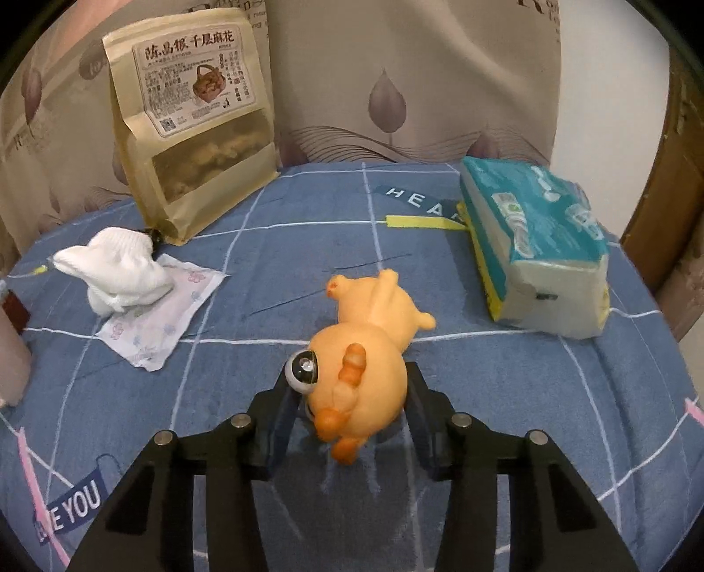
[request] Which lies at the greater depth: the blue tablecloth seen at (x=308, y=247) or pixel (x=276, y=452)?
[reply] That would be the blue tablecloth seen at (x=308, y=247).
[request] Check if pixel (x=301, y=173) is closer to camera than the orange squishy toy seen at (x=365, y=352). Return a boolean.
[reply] False
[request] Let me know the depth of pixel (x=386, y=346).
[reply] 10.0 cm.
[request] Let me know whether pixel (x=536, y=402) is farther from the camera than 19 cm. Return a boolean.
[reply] False
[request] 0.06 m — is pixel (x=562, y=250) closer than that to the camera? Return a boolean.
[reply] False
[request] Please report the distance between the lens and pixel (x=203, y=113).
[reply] I'd say 19.3 cm.
